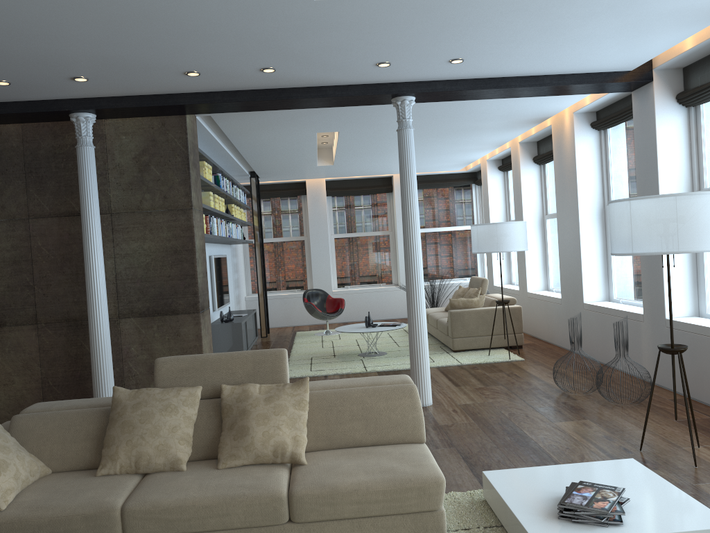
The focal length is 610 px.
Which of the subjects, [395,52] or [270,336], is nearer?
[395,52]

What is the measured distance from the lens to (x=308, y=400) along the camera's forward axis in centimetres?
348

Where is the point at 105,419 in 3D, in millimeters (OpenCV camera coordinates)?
(-1423, 873, 3510)

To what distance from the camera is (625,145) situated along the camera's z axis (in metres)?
7.02

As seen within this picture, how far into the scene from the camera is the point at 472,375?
6.96 meters

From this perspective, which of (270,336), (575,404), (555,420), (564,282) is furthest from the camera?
(270,336)

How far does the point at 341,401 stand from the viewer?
359 cm

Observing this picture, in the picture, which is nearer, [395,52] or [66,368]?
[395,52]

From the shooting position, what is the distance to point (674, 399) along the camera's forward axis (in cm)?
410

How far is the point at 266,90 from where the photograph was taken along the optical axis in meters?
5.51

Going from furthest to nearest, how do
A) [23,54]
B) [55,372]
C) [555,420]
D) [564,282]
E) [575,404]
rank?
1. [564,282]
2. [55,372]
3. [575,404]
4. [555,420]
5. [23,54]

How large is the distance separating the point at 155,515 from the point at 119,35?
9.67ft

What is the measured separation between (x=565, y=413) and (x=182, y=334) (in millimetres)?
3579

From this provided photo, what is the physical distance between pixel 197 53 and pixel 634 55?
11.8 feet

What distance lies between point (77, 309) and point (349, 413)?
3531 millimetres

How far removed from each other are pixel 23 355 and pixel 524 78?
5.38m

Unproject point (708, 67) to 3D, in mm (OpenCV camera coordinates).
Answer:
(3076, -1726, 5343)

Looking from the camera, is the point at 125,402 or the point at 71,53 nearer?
the point at 125,402

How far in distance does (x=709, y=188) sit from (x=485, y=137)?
369 cm

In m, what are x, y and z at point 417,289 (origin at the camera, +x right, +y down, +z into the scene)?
(0.58, 0.22, 5.75)

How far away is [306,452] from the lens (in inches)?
137

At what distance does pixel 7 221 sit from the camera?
5815mm

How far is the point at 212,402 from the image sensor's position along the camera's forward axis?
11.8ft
